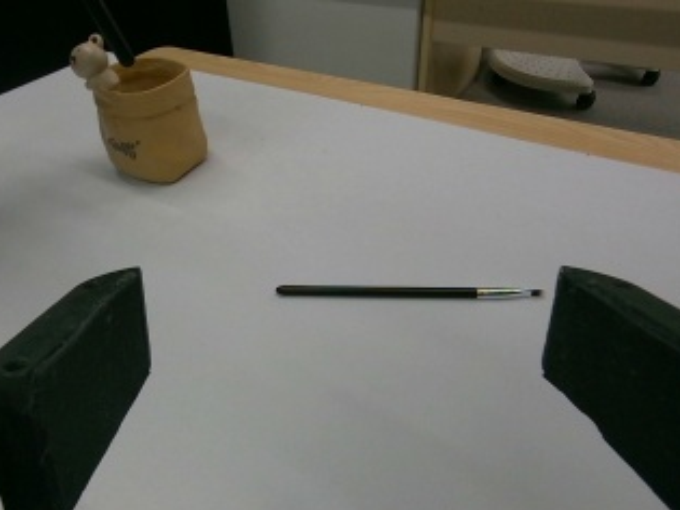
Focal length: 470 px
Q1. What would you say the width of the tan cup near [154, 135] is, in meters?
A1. Roughly 0.077 m.

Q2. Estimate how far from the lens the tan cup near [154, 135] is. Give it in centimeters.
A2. Its depth is about 35.0 cm.

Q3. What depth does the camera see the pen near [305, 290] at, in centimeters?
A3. About 27.6 cm.

